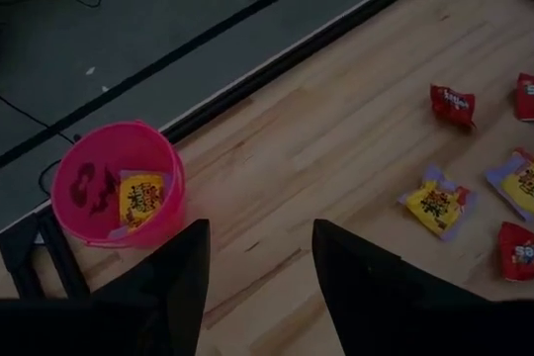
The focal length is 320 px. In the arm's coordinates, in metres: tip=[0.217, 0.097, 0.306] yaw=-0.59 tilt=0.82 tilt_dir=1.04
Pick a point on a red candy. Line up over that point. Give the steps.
Red candy: at (523, 243)
Going straight down, the gripper lands at: (260, 314)
Offset right in the image ≈ 0.310 m
Offset up in the image ≈ 0.072 m
Image right, in the arm's axes = (cos(yaw), sin(yaw)) = (cos(-0.59), sin(-0.59)) = (0.831, -0.556)
Image up, in the arm's axes = (-sin(yaw), cos(yaw)) = (0.556, 0.831)
Move = offset right * image right + offset up * image up = 0.310 * (0.831, -0.556) + 0.072 * (0.556, 0.831) = (0.298, -0.113) m
New position = tip + move = (0.217, 0.097) + (0.298, -0.113) = (0.515, -0.016) m
Distance to move = sqrt(0.298^2 + (-0.113)^2) = 0.319 m
Lined up before moving (within 0.02 m)? 0.319 >= 0.02, so no
